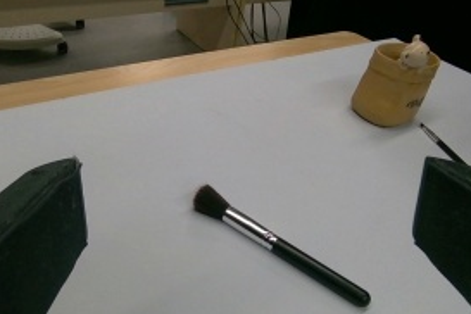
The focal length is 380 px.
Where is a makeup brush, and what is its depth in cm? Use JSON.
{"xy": [211, 206], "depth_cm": 30.2}
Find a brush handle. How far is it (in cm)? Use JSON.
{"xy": [285, 251], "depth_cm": 27.6}
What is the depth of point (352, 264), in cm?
28.2
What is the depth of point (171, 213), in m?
0.307
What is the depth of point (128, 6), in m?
1.486
